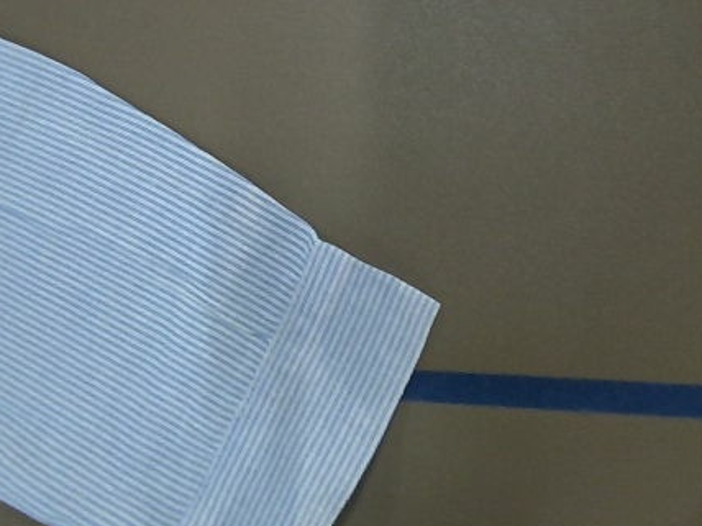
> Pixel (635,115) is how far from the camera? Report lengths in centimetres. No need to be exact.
~24 centimetres
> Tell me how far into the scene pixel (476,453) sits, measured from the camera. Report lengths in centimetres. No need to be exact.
~23 centimetres
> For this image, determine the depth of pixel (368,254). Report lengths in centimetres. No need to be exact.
~25 centimetres
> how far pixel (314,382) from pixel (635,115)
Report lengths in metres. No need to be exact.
~0.13 metres
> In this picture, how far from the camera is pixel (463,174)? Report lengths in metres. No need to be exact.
~0.24 metres
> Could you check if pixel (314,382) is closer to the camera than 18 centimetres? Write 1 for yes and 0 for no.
0
